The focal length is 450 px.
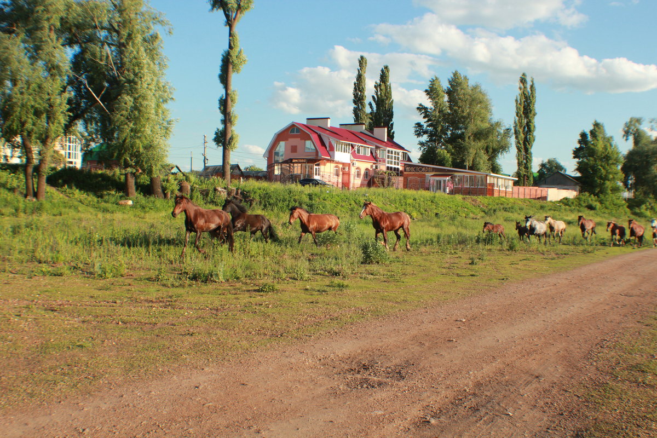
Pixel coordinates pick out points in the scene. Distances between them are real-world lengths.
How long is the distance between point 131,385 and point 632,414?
550cm

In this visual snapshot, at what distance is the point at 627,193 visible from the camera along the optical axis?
7100cm

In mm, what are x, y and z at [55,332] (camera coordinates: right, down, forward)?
(-4338, 1797, 7082)

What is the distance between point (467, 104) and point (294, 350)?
236ft

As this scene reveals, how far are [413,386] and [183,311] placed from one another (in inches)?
197

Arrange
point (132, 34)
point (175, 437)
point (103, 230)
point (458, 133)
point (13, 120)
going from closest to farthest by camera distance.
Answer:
point (175, 437), point (103, 230), point (13, 120), point (132, 34), point (458, 133)

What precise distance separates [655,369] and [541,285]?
6.30m

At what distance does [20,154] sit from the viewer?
25094mm

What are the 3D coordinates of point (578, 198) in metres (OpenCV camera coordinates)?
(31.94, -2.62, 56.94)

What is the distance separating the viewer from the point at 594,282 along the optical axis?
1263 centimetres

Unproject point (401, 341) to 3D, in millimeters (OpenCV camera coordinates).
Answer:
(1154, 1932, 7035)

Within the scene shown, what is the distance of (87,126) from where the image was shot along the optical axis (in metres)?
28.0

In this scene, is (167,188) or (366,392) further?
(167,188)

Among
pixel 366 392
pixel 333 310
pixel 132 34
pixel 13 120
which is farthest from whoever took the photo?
pixel 132 34

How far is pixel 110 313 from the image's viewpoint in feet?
27.1

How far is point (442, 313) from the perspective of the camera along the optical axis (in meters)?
8.78

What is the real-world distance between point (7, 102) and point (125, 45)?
307 inches

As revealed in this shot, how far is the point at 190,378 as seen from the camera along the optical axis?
5.42 meters

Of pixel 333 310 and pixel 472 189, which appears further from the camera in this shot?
pixel 472 189

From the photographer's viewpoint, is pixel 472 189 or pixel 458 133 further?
pixel 458 133

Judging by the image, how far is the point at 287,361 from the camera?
6.07 meters

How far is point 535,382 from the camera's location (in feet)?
18.0

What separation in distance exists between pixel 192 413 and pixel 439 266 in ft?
38.8
